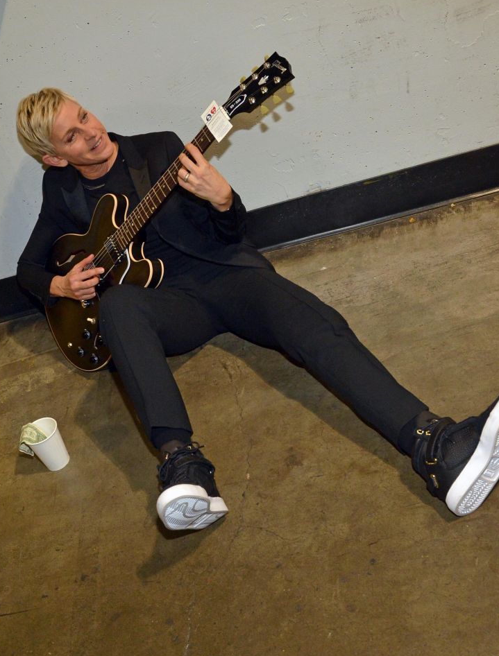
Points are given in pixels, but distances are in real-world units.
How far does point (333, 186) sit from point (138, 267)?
3.39ft

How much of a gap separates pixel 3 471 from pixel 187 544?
0.84 m

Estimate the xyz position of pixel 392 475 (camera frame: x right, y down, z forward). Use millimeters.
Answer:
(388, 400, 1863)

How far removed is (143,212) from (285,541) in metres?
1.11

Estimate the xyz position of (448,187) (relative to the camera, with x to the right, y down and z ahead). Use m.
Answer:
(0.82, -0.58, 2.86)

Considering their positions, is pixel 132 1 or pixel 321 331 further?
pixel 132 1

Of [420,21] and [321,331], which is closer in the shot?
[321,331]

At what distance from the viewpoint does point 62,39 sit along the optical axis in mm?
2540

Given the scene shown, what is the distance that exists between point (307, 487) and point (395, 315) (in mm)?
748

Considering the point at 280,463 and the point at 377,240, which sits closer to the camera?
the point at 280,463

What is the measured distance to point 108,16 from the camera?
8.21ft

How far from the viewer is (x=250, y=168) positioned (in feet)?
9.36

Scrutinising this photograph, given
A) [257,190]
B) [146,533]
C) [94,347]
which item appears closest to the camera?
[146,533]

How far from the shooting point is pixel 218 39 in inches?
101

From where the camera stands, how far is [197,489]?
1.74 meters

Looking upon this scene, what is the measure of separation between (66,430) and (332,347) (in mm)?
1073

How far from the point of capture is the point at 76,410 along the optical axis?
8.22 ft

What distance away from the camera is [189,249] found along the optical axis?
226 cm

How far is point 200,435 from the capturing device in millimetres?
2221

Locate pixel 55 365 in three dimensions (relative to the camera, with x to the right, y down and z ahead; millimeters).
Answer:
(-777, 152, 2757)

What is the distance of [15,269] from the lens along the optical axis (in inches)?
121

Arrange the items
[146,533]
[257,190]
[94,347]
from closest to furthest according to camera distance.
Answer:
[146,533] < [94,347] < [257,190]

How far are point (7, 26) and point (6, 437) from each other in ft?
4.93
